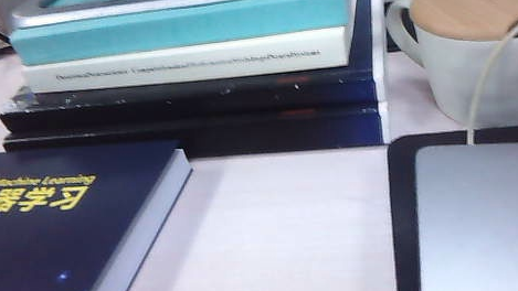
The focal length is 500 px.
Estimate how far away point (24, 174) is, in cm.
35.3
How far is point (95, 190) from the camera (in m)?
0.323
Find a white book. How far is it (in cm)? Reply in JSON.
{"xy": [320, 47], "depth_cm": 34.4}
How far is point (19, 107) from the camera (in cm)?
38.6
